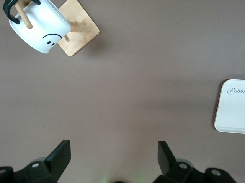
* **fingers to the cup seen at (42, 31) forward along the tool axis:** 16 cm.
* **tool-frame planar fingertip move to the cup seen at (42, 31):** Left by 16 cm, up by 18 cm.
